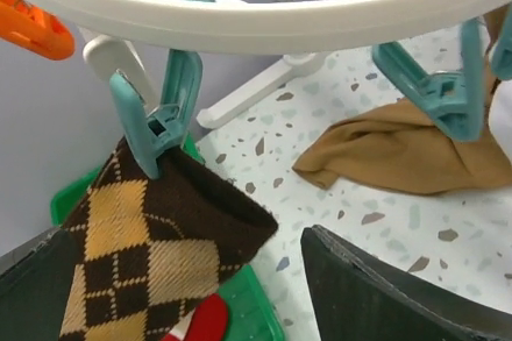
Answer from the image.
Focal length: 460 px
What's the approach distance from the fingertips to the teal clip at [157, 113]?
4.3 cm.
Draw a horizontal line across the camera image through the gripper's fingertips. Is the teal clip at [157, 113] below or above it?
In the camera image, the teal clip at [157, 113] is above the gripper's fingertips.
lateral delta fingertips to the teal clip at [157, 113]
Roughly 1.1 cm left for the teal clip at [157, 113].
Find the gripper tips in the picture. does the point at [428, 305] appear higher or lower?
In the picture, the point at [428, 305] appears lower than the gripper tips.
